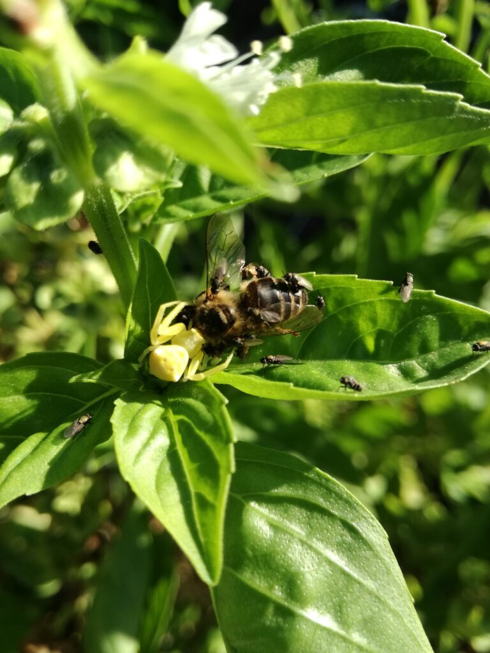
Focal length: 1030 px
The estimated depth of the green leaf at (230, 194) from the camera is ten centimetres.
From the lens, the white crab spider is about ten centimetres away.
